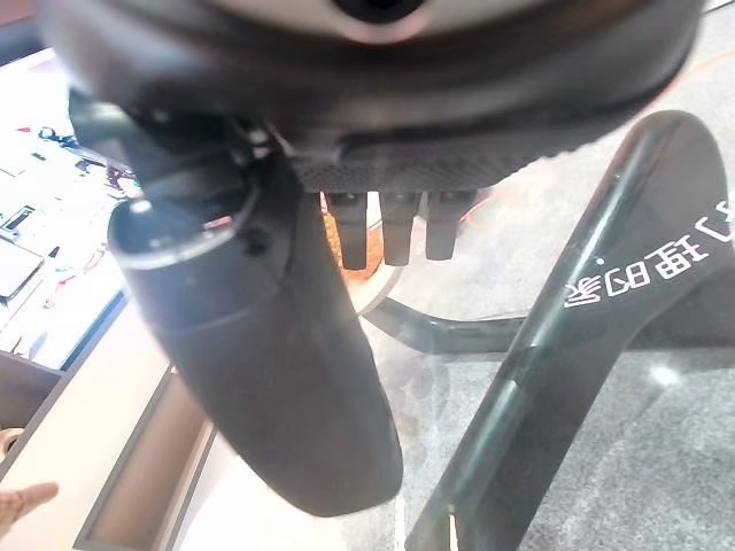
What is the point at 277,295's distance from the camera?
0.065m

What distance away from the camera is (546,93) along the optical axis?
0.156 ft

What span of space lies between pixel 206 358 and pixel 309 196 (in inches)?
1.50

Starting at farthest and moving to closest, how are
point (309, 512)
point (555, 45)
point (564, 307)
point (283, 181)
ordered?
point (564, 307)
point (309, 512)
point (283, 181)
point (555, 45)

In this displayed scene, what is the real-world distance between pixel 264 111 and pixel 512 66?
0.113 ft

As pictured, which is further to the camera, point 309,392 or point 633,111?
point 309,392

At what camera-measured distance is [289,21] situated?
0.042 meters

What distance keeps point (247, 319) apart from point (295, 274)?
0.48 inches

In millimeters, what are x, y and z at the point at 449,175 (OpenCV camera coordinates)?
(16, -22, 68)

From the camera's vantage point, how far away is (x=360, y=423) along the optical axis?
0.090 m

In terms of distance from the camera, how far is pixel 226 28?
4.2 centimetres

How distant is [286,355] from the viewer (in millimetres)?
72

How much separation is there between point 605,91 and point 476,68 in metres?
0.020

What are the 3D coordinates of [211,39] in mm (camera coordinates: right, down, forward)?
(-19, -30, 43)

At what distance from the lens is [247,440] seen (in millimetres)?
83

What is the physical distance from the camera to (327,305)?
7.5cm

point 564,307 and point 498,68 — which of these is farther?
point 564,307

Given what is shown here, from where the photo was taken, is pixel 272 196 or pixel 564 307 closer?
pixel 272 196

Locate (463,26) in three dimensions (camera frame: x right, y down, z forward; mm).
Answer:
(12, -31, 42)

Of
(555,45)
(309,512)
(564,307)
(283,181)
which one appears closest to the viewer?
(555,45)

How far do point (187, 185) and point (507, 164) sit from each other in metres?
0.057

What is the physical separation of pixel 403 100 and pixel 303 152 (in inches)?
0.75

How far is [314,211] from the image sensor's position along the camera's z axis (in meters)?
0.071
